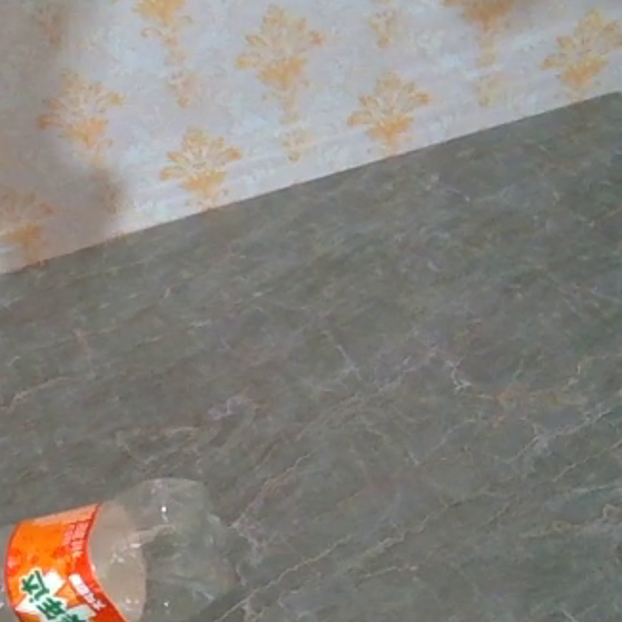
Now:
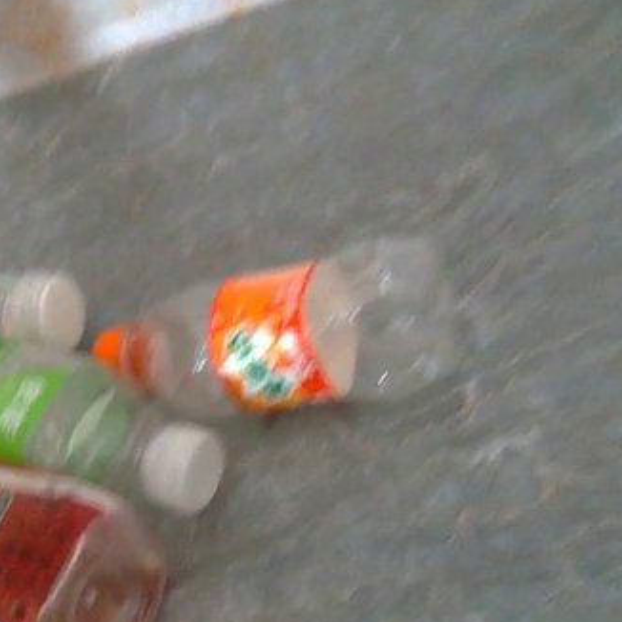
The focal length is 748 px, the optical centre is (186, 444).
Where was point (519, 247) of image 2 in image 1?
[278, 472]
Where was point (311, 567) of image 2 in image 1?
out of view
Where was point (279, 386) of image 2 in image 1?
[74, 620]
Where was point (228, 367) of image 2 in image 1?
[24, 606]
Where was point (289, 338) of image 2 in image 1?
[77, 578]
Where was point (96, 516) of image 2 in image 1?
out of view
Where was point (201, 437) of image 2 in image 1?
out of view
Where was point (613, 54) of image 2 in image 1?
[336, 309]
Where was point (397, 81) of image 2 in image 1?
[171, 326]
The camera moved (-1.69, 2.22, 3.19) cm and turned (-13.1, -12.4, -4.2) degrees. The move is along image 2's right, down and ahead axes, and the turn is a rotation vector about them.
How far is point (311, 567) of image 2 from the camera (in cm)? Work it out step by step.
Match in image 1: out of view, so can't triangulate
Depth by eye: about 28.6 cm
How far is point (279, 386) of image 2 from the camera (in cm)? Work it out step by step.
Match in image 1: (74, 620)
Lens distortion: small
Corrected for the turn = (74, 620) rotated by (13.1, 12.4, 4.2) degrees = (232, 442)
Disparity in y = 442 - 386 = 56 px
Pixels from centre = 442 - 444 = -2 px
Depth = (focal length * move down - pixels from centre * move ahead) / disparity = (748 * 2.22 - (-2) * 3.19) / 56 = (1660.56 - (-6.38)) / 56 = 1666.94 / 56 = 29.8 cm
